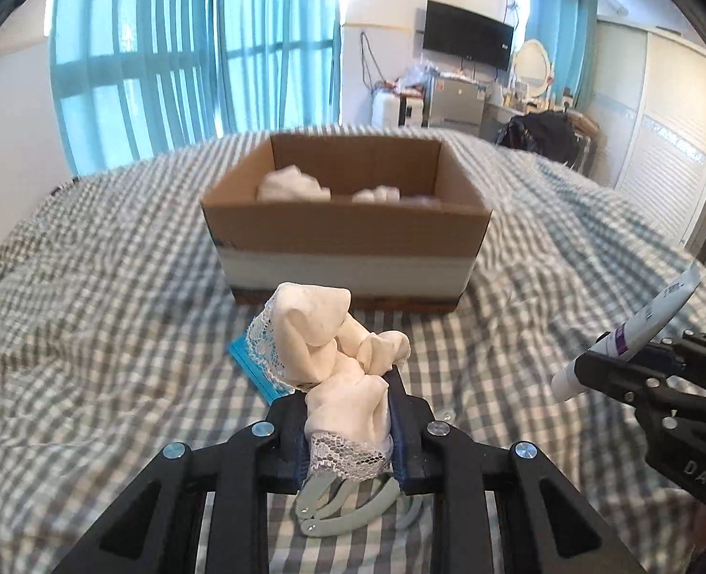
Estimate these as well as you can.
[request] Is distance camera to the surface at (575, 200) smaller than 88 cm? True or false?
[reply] True
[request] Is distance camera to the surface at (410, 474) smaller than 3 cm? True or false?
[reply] False
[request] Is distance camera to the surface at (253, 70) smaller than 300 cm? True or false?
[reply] True
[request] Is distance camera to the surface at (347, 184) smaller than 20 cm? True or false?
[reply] False
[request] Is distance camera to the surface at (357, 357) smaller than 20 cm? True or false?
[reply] True
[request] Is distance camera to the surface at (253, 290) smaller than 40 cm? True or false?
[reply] True
